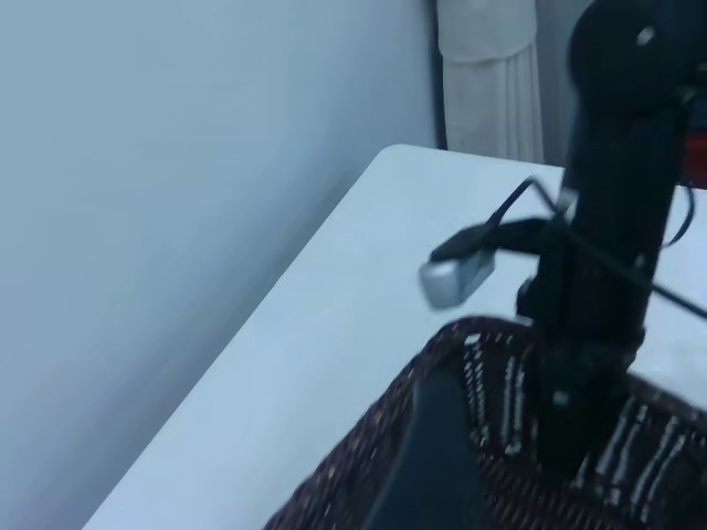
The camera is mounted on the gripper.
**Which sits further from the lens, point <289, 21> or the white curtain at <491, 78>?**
The white curtain at <491, 78>.

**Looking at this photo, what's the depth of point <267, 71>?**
869 mm.

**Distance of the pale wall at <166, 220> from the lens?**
769 mm.

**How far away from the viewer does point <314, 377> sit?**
721 mm.

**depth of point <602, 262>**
373 mm.

